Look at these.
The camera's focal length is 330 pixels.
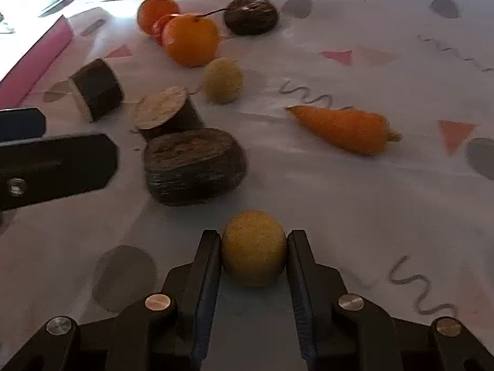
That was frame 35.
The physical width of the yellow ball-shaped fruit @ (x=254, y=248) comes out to 22mm.
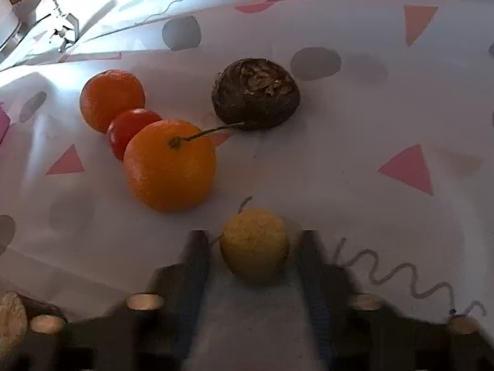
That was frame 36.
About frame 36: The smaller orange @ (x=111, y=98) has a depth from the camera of 165mm.
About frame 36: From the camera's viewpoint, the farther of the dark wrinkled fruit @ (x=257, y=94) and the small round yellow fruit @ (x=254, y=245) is the dark wrinkled fruit.
